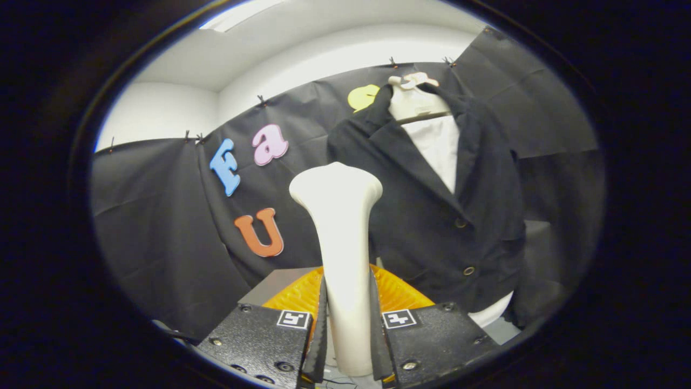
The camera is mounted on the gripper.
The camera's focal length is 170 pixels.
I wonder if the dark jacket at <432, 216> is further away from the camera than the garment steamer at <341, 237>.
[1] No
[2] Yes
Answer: [2] Yes
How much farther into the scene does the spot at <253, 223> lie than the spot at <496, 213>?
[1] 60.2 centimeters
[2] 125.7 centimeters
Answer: [1] 60.2 centimeters
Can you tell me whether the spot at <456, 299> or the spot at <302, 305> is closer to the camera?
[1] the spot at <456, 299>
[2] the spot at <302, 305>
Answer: [2] the spot at <302, 305>
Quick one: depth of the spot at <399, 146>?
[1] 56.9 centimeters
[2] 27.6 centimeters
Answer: [2] 27.6 centimeters
